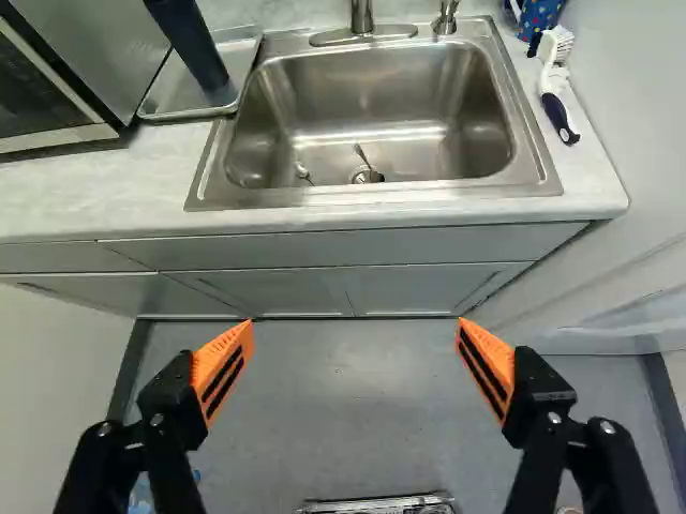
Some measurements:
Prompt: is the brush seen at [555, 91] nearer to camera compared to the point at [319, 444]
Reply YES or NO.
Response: YES

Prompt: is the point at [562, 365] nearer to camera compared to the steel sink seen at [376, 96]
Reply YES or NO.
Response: NO

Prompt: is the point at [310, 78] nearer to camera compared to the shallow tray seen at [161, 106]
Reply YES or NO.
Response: NO

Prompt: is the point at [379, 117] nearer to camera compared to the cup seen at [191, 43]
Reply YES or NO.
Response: NO

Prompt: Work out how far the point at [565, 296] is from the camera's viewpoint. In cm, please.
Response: ~51.9 centimetres

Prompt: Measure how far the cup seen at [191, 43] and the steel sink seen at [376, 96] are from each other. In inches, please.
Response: ~16.9 inches

